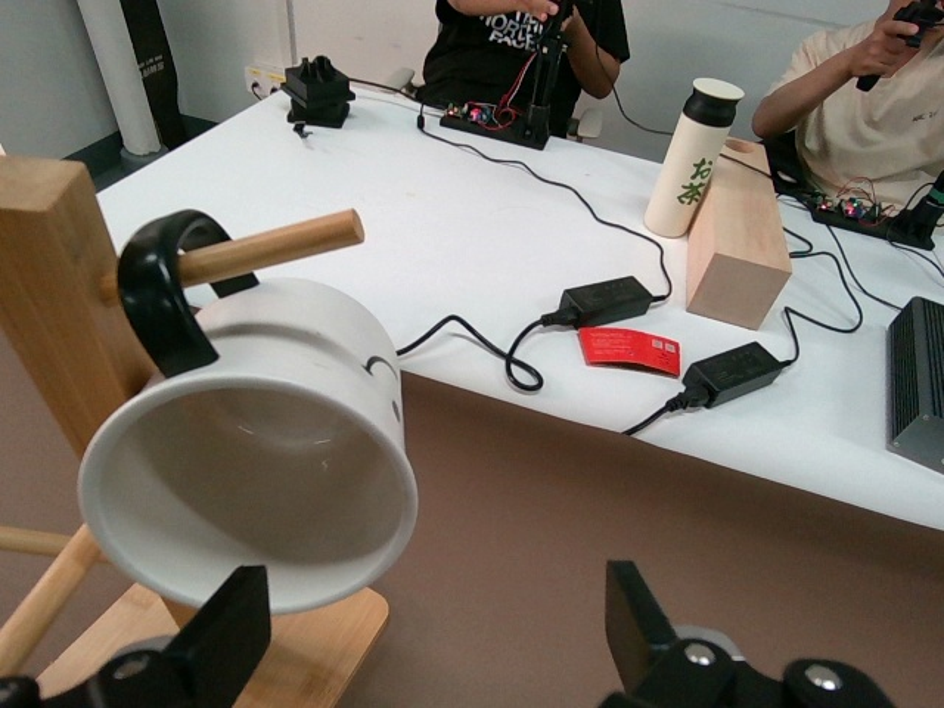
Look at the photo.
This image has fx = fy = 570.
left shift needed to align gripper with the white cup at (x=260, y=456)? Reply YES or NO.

YES

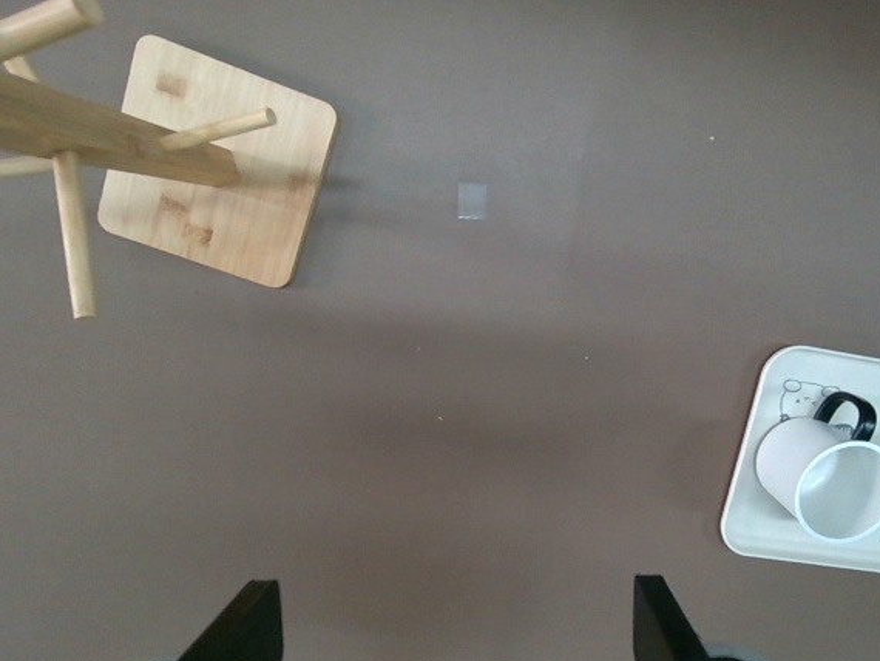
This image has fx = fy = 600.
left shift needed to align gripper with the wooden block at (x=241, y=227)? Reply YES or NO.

YES

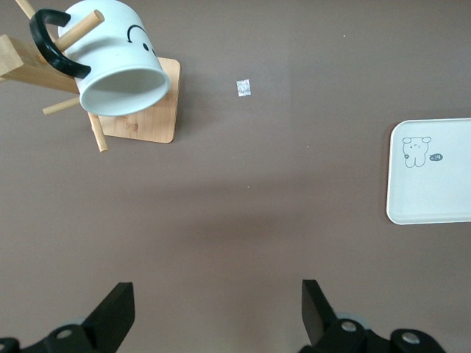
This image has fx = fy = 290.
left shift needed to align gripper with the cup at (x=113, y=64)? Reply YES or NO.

YES

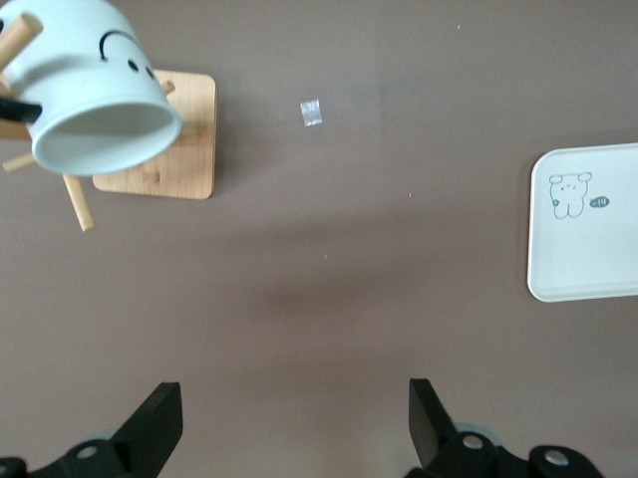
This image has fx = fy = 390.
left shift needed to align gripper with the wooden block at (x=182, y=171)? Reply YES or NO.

YES

